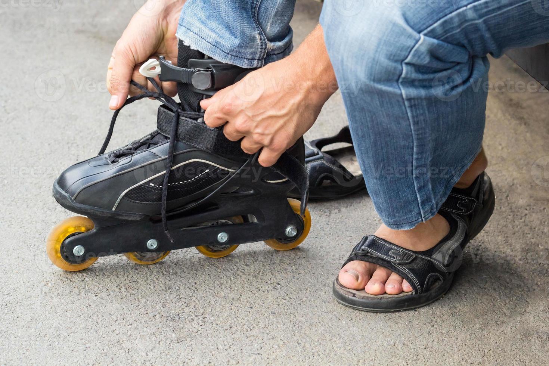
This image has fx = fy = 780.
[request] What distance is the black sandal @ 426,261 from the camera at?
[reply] 34.8 inches.
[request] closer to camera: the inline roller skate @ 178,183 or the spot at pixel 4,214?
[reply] The inline roller skate @ 178,183.
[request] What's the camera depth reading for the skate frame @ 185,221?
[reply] 35.6 inches.
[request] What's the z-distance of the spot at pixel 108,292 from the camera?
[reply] 34.8 inches.
